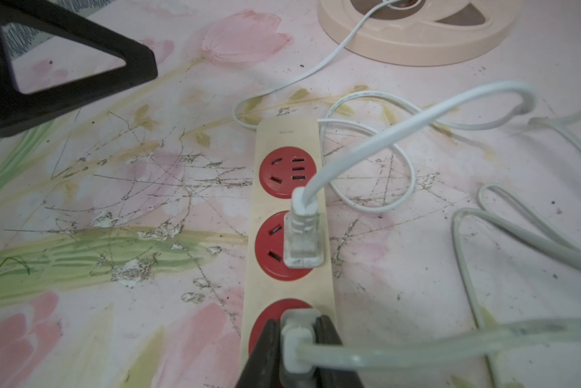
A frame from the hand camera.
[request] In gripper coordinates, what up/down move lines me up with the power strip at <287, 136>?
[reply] up: 5.3 centimeters
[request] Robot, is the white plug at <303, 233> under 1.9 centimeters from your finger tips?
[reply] no
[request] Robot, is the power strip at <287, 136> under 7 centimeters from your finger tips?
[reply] no
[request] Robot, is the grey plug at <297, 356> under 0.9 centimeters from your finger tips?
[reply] no
